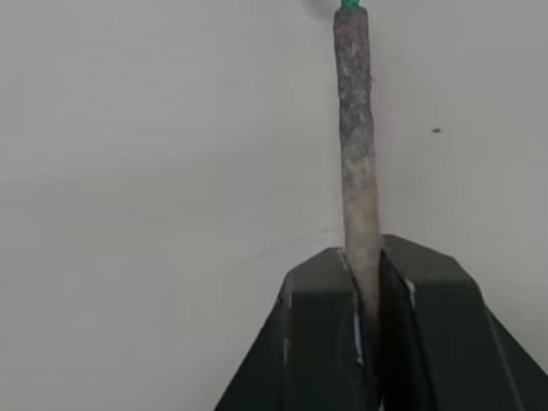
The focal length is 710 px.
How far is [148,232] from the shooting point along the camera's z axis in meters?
0.107

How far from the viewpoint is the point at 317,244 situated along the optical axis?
10.4cm

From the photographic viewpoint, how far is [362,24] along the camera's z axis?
9.4cm

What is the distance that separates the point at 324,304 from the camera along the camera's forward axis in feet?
0.243

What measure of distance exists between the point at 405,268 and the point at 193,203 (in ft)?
0.127

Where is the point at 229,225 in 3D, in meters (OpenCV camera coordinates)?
(-0.007, 0.003, 0.106)

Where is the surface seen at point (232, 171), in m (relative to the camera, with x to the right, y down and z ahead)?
(-0.006, -0.005, 0.107)

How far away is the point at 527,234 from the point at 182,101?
5.6 cm

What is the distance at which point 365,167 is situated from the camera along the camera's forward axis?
3.65 inches

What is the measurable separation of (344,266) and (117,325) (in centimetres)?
4.0

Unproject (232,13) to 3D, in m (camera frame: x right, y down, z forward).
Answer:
(-0.006, -0.030, 0.111)

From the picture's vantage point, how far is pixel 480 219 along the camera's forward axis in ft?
0.337

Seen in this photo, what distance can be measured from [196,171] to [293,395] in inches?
2.01

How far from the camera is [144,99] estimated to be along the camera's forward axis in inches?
4.36

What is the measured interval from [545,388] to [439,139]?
46 mm

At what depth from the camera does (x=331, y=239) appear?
0.340 ft

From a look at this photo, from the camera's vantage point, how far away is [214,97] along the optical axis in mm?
110
